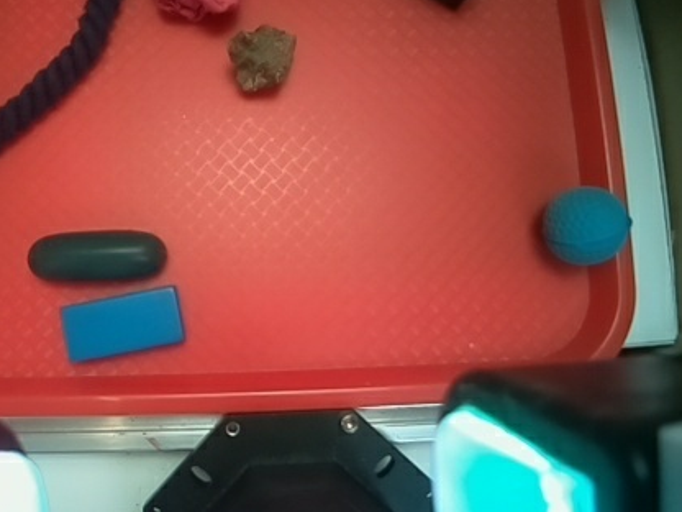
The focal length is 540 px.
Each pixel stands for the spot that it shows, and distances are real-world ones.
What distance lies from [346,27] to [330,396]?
206 mm

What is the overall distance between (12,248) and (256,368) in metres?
0.149

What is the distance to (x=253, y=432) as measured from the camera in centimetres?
26.3

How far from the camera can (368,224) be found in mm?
306

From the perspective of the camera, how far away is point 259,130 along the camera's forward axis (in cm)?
29.9

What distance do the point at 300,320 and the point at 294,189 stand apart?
0.072 m

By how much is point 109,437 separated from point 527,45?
1.068 ft

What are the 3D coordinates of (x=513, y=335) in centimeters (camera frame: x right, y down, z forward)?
(9.6, 4.4, 31.6)

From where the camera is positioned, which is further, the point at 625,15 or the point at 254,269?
the point at 625,15

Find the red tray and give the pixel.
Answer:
[241,381]

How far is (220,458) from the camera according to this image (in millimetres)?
250

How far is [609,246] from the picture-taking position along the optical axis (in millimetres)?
294

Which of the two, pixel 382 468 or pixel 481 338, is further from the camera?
pixel 481 338

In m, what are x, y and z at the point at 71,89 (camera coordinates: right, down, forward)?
(-0.148, -0.094, 0.281)

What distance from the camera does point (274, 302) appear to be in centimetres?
29.3

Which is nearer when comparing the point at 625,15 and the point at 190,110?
the point at 190,110

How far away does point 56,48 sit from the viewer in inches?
11.08

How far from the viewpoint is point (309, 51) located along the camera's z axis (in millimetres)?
309
